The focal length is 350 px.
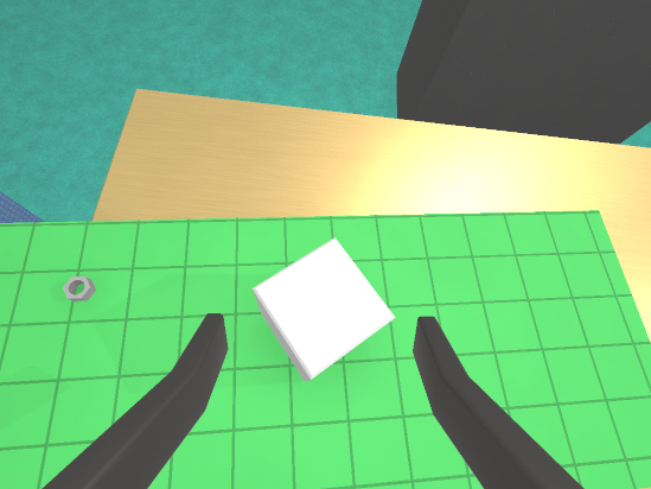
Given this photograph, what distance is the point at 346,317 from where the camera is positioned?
187mm

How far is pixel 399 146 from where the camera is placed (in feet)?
1.09

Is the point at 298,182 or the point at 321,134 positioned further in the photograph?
the point at 321,134

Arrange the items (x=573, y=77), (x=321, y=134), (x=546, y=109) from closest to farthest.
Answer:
(x=321, y=134), (x=573, y=77), (x=546, y=109)

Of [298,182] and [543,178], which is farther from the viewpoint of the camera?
[543,178]

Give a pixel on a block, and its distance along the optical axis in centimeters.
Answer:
(320, 307), 18.7 centimeters

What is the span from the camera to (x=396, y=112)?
1.52 m

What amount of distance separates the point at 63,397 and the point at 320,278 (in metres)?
0.19

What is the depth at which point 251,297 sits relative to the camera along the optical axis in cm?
26.0

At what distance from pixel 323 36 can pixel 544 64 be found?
1.00 metres

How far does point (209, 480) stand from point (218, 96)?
4.923ft

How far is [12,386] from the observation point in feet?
0.73

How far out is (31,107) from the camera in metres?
1.34

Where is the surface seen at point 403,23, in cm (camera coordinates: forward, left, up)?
(173.8, -37.8, 107.7)

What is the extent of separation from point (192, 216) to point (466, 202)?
238 millimetres

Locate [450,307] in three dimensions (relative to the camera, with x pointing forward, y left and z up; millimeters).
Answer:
(274, -97, -50)

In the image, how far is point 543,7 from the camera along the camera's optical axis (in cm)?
88.9

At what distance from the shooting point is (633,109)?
1.17 m

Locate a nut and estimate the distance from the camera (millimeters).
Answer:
(74,285), 246 millimeters
